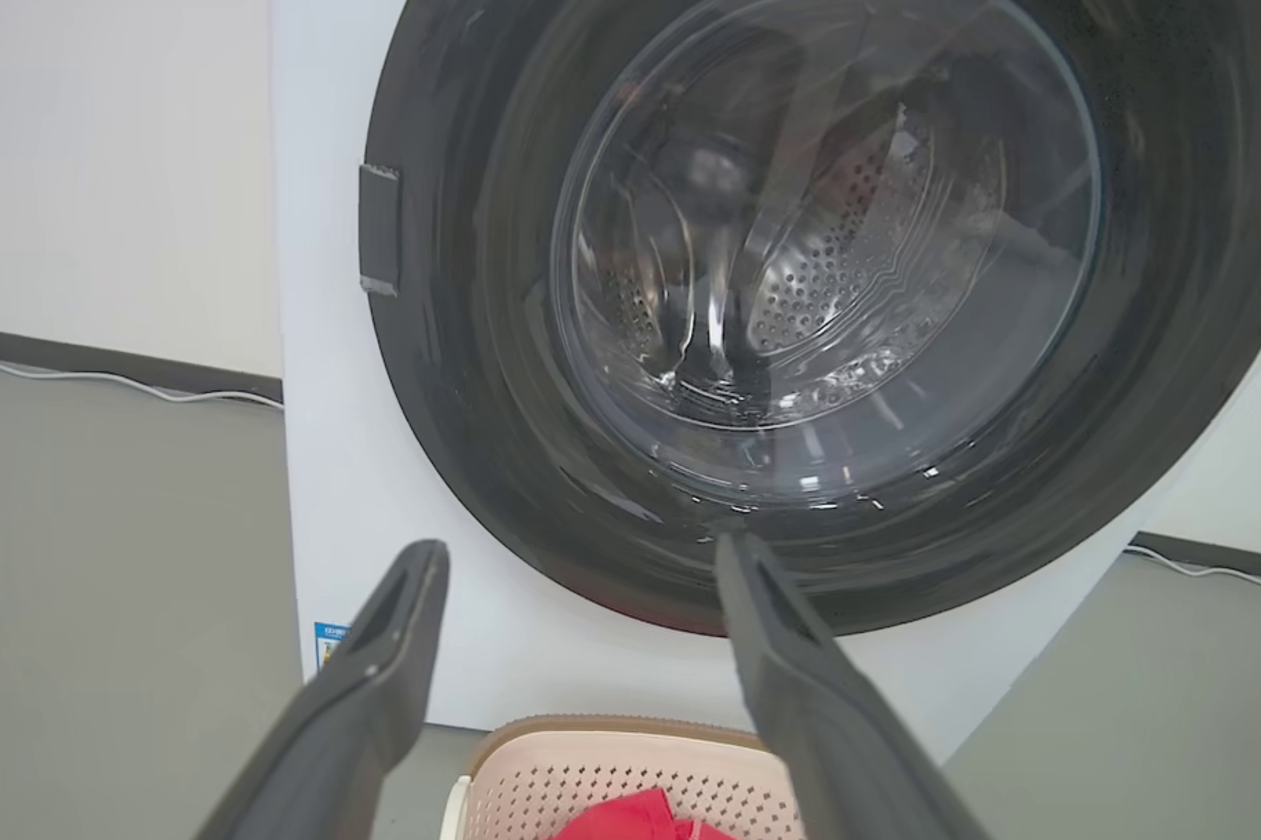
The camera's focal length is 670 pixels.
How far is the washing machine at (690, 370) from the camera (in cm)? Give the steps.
Physical span ≈ 52.9 cm
Endpoints: (284, 370), (1252, 370)
Span in the image = 1252 − 284 = 968 px
Depth = focal length × physical span ÷ span in the image = 670 × 52.9 ÷ 968 = 36.6 cm
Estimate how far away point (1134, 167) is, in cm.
30.7
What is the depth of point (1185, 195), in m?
0.31
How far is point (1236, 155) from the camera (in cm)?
29.3
